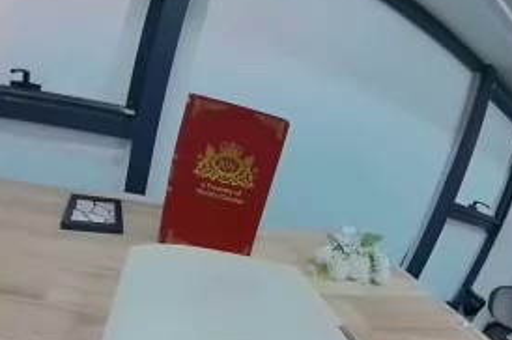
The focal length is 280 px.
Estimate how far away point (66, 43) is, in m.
0.795
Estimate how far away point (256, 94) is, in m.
1.033
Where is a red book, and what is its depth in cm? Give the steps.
Pixel: (230, 146)
Endpoints: (172, 166), (269, 192)
Size in the image = √((269 − 172)² + (192 − 166)²) = 100 px
True size ≈ 17.3 cm
Depth = focal length × true size / size in the image = 280 × 17.3 / 100 = 48.4 cm
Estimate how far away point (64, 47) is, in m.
0.798
